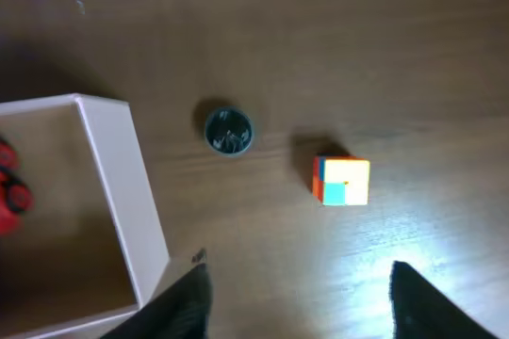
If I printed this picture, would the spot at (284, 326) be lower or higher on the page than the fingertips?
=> In the picture, the spot at (284, 326) appears lower than the fingertips.
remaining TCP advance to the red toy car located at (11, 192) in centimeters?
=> 18.9 centimetres from the fingertips.
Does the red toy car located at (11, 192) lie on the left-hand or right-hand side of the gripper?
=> Should be left.
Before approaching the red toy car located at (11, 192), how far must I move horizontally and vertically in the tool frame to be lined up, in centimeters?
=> Shift 28.0 centimetres left and 7.5 centimetres down.
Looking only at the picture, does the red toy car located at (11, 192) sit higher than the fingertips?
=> Yes.
